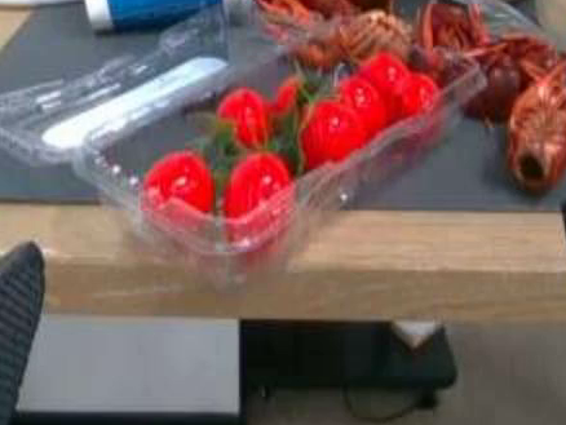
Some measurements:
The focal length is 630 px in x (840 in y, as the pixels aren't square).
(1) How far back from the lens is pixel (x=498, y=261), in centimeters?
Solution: 26.1 centimeters
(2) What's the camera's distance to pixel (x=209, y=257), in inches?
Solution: 8.6 inches
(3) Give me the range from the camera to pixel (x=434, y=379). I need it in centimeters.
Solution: 122.2 centimeters
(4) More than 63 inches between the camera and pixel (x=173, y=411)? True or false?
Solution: False
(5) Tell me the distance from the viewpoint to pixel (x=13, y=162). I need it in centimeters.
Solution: 30.1 centimeters
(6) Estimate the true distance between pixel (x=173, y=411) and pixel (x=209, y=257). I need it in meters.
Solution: 0.982 meters
